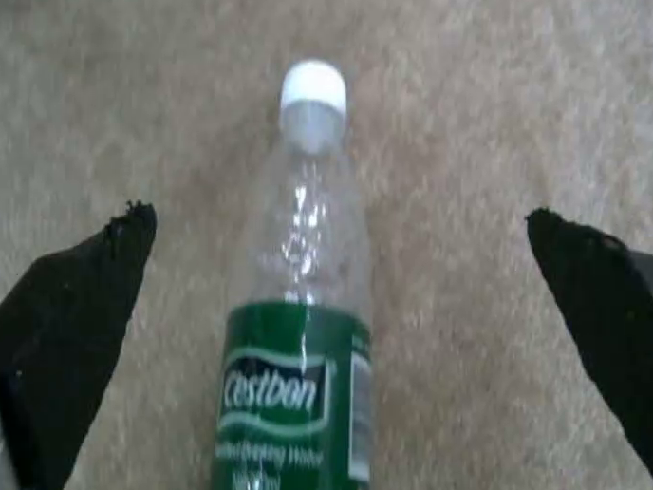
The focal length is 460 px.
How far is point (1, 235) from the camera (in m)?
0.225
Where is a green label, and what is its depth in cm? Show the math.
Position in the image: (292, 439)
Opposite edges: (218, 407), (369, 420)
Apparent span = sqrt((369 - 218)^2 + (420 - 407)^2) = 152 px
Actual span ≈ 5.5 cm
Distance = focal length * actual span / apparent span = 460 * 5.5 / 152 = 16.6 cm
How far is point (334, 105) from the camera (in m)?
0.225
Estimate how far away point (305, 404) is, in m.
0.155
